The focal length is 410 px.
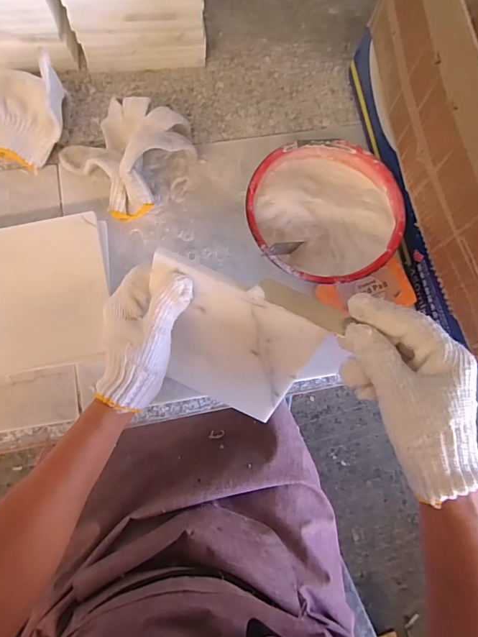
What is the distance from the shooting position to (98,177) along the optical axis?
480 mm

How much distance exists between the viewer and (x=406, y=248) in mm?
471

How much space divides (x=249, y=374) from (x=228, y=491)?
0.580ft

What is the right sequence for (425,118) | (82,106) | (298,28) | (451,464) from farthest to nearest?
(298,28) > (82,106) > (425,118) > (451,464)

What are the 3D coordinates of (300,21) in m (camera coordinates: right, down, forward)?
(0.083, -0.410, 0.574)

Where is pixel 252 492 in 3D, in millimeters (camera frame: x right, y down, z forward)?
(15, 213, 493)

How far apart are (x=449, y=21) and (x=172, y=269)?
29.5cm

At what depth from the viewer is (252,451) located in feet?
1.661

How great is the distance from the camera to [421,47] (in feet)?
1.235

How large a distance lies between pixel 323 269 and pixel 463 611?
307mm

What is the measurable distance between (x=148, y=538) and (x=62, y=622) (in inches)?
4.60

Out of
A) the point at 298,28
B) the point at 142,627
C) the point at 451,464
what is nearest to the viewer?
the point at 451,464

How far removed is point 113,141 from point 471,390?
0.438 m

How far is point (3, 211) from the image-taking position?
46.9 cm

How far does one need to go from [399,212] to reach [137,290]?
0.970 ft

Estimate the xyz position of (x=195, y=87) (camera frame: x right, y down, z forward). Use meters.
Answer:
(-0.059, -0.304, 0.539)

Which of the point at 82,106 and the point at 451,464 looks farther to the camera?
the point at 82,106

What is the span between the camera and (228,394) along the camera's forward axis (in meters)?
0.421

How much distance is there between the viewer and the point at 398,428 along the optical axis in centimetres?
27.8

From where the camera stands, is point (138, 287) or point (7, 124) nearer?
point (138, 287)

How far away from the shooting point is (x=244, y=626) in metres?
0.342

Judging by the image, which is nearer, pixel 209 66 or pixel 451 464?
pixel 451 464

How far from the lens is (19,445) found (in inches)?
16.69
